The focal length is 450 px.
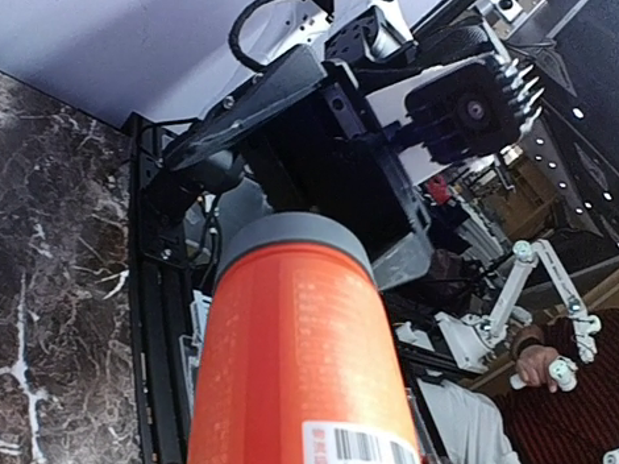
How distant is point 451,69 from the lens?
0.167 m

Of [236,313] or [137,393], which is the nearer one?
[236,313]

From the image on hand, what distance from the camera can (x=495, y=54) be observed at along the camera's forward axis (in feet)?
0.500

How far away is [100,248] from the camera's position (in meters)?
0.461

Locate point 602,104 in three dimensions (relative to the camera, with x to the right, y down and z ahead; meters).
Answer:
(3.128, -1.371, 4.012)

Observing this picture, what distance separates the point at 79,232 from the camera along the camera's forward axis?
449 mm

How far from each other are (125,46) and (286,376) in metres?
0.671

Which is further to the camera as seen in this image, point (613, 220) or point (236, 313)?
point (613, 220)

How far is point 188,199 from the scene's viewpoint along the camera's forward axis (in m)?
0.549

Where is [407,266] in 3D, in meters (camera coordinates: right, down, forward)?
(0.044, 0.016, 0.199)

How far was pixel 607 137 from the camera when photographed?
13.911 ft

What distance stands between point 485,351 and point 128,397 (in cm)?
87.1

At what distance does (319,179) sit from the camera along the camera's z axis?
0.226 m

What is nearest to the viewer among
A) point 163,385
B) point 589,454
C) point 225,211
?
point 163,385

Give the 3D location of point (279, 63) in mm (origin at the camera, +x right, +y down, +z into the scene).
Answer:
(-12, -71, 181)

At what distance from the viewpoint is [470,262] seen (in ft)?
13.045

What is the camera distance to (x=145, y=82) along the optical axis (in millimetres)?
665

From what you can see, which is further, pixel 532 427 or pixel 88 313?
pixel 532 427

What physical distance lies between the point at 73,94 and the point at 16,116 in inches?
6.92

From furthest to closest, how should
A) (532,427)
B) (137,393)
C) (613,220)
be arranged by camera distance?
(613,220)
(532,427)
(137,393)

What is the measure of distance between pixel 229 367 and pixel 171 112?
0.702m

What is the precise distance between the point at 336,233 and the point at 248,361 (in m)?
0.056

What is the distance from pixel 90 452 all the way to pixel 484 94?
0.362 meters
